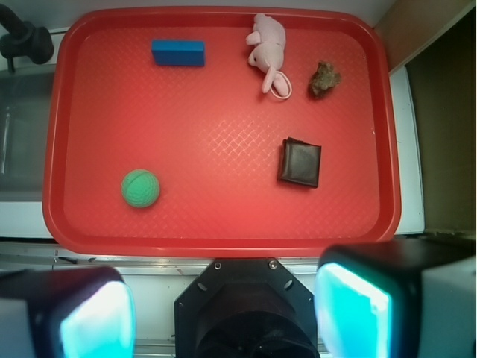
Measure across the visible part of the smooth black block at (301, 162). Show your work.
Real size ≈ 4.6 cm
Opposite edges: (280, 159), (319, 165)
Apparent size = √((319 - 280)² + (165 - 159)²) = 39 px
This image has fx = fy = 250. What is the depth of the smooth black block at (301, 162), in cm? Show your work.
Depth = focal length · real size / apparent size = 250 · 4.6 / 39 = 29.5 cm
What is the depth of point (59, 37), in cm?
31.4
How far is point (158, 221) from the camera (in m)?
0.292
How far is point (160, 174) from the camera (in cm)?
29.7
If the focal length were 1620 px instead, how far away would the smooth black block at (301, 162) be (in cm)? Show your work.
Depth = focal length · real size / apparent size = 1620 · 4.6 / 39 = 191.1 cm
